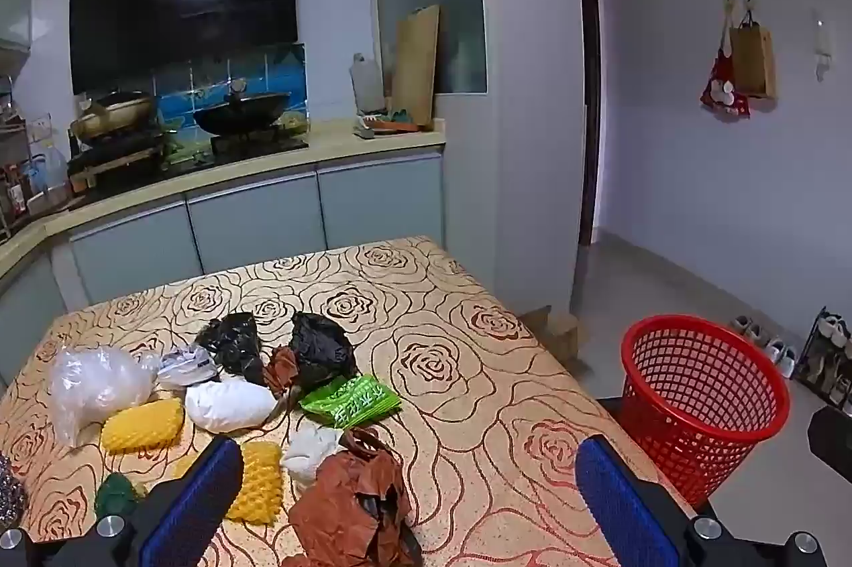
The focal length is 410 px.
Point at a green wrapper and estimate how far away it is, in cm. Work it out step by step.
Pixel: (350, 401)
Edges: (313, 414), (389, 387)
Apparent size = √((389 - 313)² + (414 - 387)²) = 81 px
Actual size ≈ 6.2 cm
Depth = focal length × actual size / apparent size = 410 × 6.2 / 81 = 31.4 cm
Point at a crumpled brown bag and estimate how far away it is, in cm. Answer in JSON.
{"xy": [350, 524], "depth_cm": 17.7}
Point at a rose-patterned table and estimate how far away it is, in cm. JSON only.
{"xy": [473, 551], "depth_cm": 21.4}
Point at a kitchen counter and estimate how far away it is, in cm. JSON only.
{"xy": [257, 166], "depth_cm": 97.1}
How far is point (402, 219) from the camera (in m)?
1.211
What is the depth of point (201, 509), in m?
0.081
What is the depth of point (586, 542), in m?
0.209
